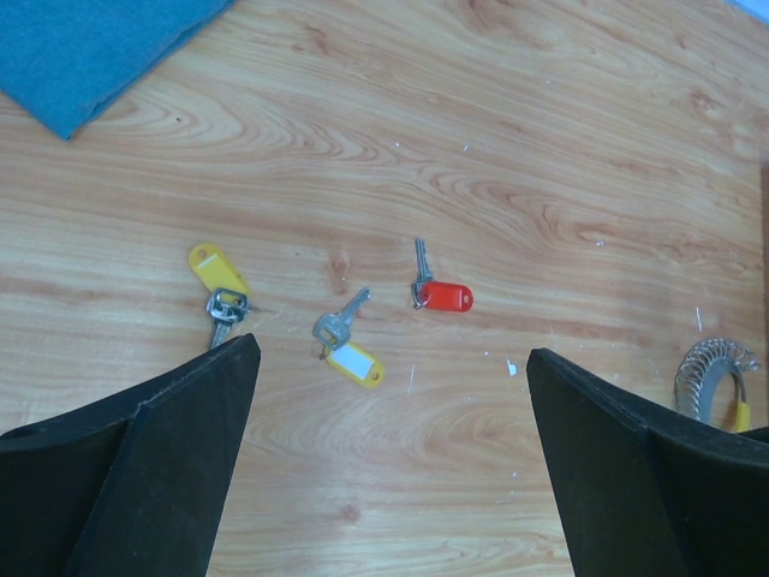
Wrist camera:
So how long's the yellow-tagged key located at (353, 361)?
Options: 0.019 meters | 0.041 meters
0.041 meters

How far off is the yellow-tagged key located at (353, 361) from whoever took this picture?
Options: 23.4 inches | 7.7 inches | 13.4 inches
13.4 inches

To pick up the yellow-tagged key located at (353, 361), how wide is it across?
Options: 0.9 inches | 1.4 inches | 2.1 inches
0.9 inches

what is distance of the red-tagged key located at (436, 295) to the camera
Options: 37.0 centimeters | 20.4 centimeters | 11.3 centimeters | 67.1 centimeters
37.0 centimeters

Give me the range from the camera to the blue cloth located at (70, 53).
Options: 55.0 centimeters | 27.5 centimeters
27.5 centimeters

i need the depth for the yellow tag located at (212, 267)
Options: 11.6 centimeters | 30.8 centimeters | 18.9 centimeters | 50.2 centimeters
30.8 centimeters

